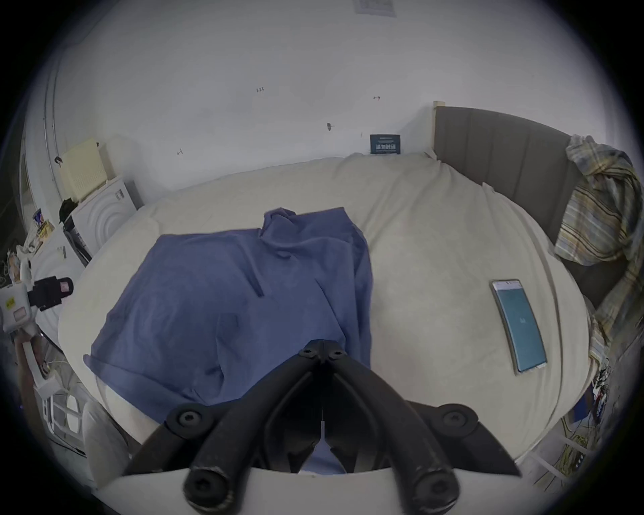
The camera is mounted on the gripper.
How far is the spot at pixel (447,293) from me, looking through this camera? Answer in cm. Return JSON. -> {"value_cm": 24.9}
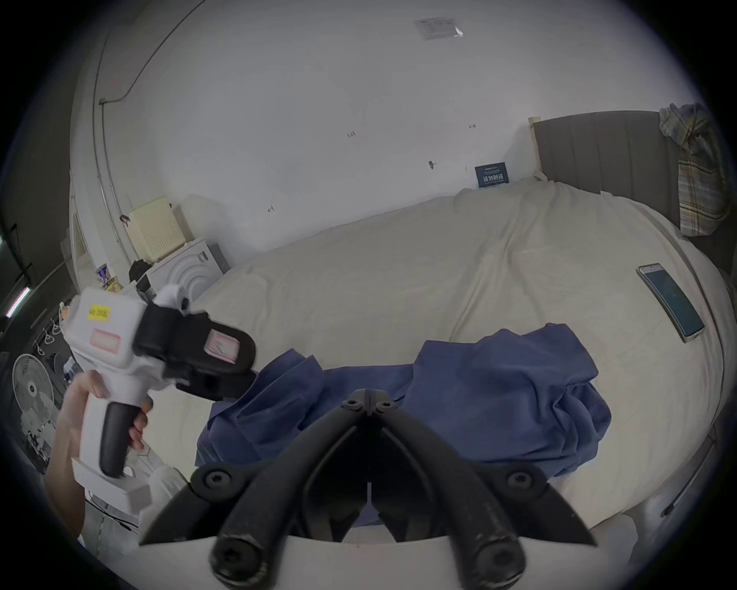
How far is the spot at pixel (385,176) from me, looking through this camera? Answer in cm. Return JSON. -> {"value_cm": 104.0}
